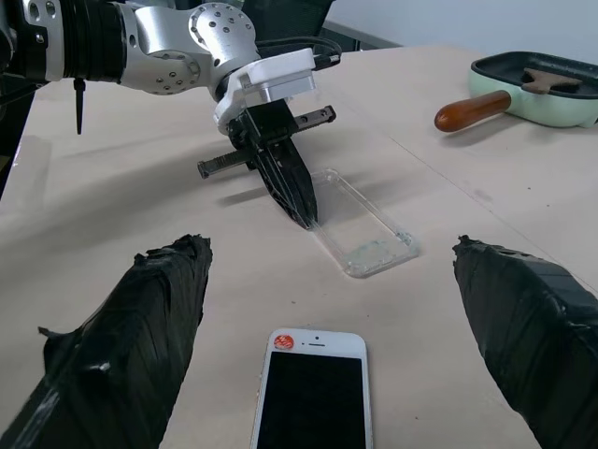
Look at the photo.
From where the camera stands, is the spot at (45, 197) or the spot at (64, 274) closer? The spot at (64, 274)
From where the camera stands, is the spot at (141, 25) or the spot at (493, 277) closer? The spot at (493, 277)
From where the camera stands, is the spot at (162, 181) or the spot at (238, 94) closer? The spot at (238, 94)
Tell me the distance between the spot at (141, 25) and the spot at (162, 181). ~12.3 centimetres
What is the true 3D distance from the spot at (356, 314) to the spot at (45, 197)? ~27.7 centimetres
depth from camera for the spot at (356, 314) ~21.9 centimetres
